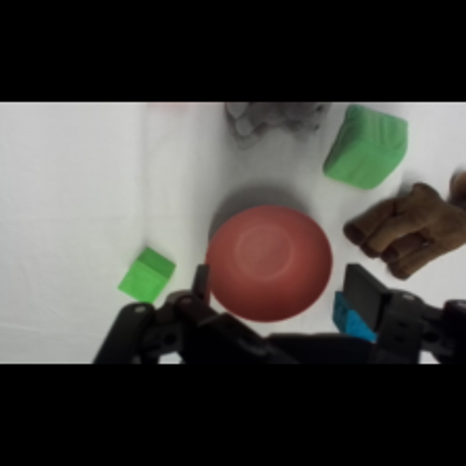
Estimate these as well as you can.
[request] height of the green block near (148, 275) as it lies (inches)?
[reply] Approximately 2.0 in.
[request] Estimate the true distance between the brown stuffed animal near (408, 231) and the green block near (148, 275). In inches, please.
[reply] Approximately 14.7 in.
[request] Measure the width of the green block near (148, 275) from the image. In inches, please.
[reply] Approximately 2.0 in.
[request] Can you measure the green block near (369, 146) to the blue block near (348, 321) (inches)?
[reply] Approximately 9.7 in.
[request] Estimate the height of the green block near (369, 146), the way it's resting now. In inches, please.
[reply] Approximately 2.0 in.
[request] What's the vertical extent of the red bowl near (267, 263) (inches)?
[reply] Approximately 2.1 in.
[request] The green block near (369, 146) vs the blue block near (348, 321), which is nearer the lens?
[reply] The green block.
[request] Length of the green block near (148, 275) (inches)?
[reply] Approximately 2.9 in.
